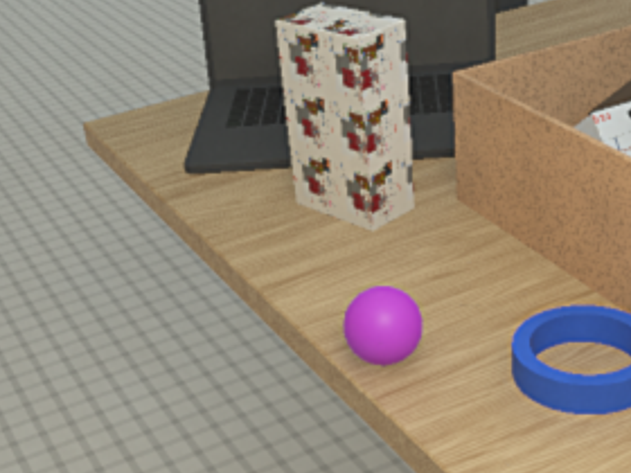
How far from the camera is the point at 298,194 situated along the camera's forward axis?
3.424 ft

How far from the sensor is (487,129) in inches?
37.23

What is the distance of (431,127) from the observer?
1.153 metres

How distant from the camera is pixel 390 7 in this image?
4.193 ft

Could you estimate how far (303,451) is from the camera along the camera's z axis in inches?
69.36

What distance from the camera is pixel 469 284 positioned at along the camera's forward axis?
889 mm

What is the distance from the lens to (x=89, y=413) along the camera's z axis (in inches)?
75.27

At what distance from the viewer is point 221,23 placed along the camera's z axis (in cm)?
129.5

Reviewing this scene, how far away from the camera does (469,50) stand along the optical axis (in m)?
1.287
